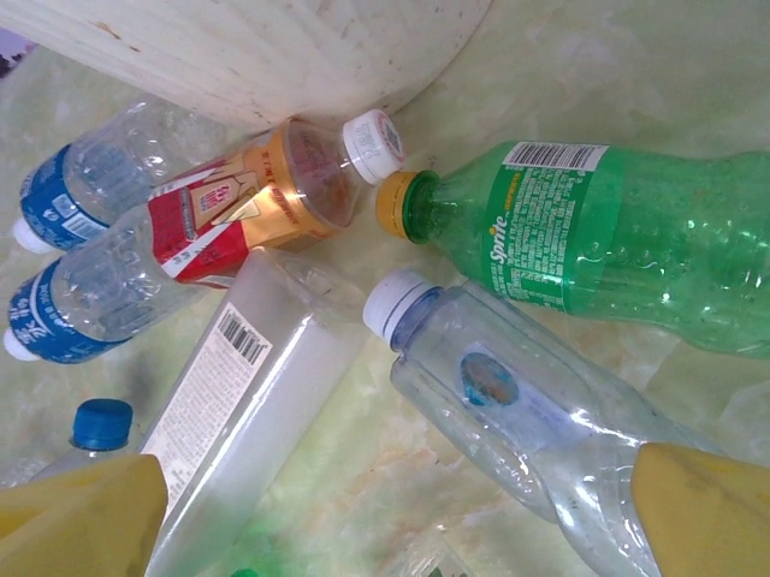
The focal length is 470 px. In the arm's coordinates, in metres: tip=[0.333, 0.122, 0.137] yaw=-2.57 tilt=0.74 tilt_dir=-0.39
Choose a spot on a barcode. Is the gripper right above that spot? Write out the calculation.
Barcode: pixel (549, 155)
Spot straight below the gripper: (498, 425)
Error right in the picture: about 0.023 m
Error up in the picture: about 0.090 m
Picture right, in the arm's axes = (cos(yaw), sin(yaw)) = (cos(-2.57), sin(-2.57)) = (-0.841, -0.541)
Picture up, in the arm's axes = (-sin(yaw), cos(yaw)) = (0.541, -0.841)
Move = error right * picture right + error up * picture up = 0.023 * (-0.841, -0.541) + 0.090 * (0.541, -0.841) = (0.029, -0.088) m
Goal = tip + move = (0.333, 0.122) + (0.029, -0.088) = (0.362, 0.034) m
Distance to move = sqrt(0.029^2 + (-0.088)^2) = 0.093 m
Lined up (within 0.02 m)? 0.093 >= 0.02, so no
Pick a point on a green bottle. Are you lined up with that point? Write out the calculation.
Green bottle: pixel (614, 233)
Spot straight below the gripper: (498, 425)
Error right in the picture: about 0.041 m
Error up in the picture: about 0.058 m
Picture right, in the arm's axes = (cos(yaw), sin(yaw)) = (cos(-2.57), sin(-2.57)) = (-0.841, -0.541)
Picture up, in the arm's axes = (-sin(yaw), cos(yaw)) = (0.541, -0.841)
Move = error right * picture right + error up * picture up = 0.041 * (-0.841, -0.541) + 0.058 * (0.541, -0.841) = (-0.003, -0.071) m
Goal = tip + move = (0.333, 0.122) + (-0.003, -0.071) = (0.330, 0.051) m
Distance to move = sqrt((-0.003)^2 + (-0.071)^2) = 0.071 m
Lined up (within 0.02 m)? 0.071 >= 0.02, so no
